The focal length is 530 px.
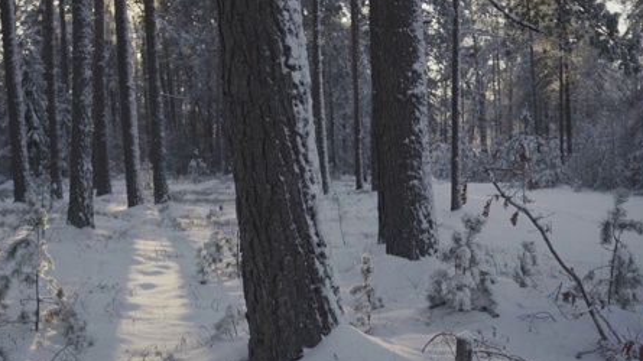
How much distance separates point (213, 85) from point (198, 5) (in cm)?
1044

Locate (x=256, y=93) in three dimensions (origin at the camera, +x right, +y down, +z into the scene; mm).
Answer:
(-443, -593, 3525)

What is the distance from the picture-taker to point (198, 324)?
18.3 ft

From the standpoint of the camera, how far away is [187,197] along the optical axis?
18.2m

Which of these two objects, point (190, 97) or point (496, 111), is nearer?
point (190, 97)

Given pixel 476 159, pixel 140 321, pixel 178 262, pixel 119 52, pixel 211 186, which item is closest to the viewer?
pixel 140 321

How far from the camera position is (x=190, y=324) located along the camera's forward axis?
557 cm

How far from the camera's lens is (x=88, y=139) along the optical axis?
995cm

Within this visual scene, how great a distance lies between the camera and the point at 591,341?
517 centimetres

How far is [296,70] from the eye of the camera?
143 inches

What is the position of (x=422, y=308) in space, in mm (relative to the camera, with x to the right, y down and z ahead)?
(1072, 1372, 5834)

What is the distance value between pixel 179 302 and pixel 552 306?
4.25 m

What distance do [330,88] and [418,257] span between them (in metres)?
23.5

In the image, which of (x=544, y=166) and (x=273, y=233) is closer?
(x=273, y=233)

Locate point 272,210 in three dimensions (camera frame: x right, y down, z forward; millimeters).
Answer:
(-338, 200, 3565)

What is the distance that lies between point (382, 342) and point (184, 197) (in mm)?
15085

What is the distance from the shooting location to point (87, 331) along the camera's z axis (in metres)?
5.03

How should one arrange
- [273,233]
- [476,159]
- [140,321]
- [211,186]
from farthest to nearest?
[476,159] → [211,186] → [140,321] → [273,233]

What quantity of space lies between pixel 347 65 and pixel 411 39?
27.1 metres

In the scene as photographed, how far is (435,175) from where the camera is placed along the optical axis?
3064cm

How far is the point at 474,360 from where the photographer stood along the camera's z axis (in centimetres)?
430

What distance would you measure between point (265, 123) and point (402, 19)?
3993 mm

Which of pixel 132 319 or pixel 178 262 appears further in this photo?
pixel 178 262
